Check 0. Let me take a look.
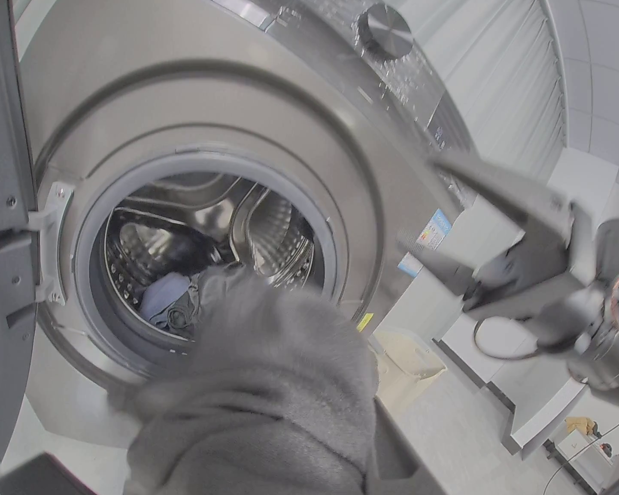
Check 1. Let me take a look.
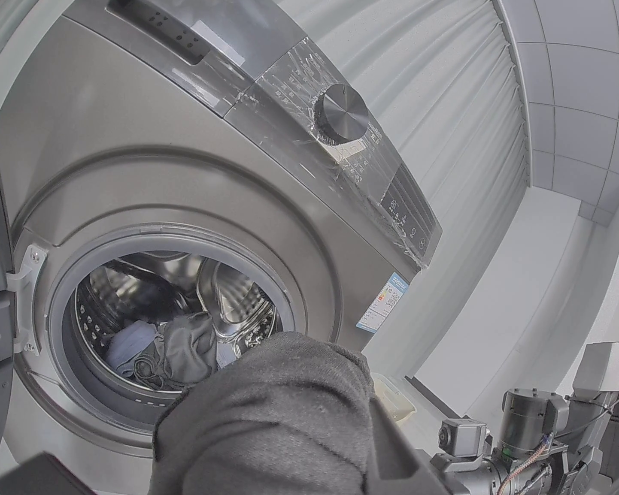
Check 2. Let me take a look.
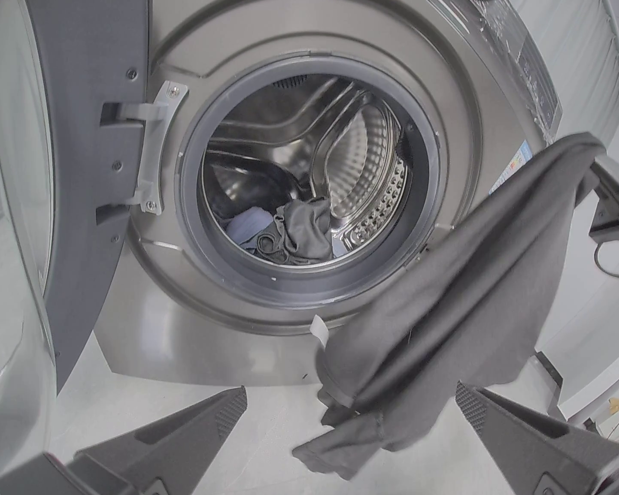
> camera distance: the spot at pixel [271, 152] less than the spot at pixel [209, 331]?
no
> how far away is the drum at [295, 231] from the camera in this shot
That's 41.4 cm.
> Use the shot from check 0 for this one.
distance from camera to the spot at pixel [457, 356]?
The camera is 176.0 cm from the spot at pixel [457, 356].
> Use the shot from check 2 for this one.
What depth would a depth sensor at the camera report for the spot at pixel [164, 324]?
29.6 cm from the camera.
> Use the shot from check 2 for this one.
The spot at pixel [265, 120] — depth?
Roughly 44.4 cm.
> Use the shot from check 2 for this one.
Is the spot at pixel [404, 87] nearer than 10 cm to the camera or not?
no
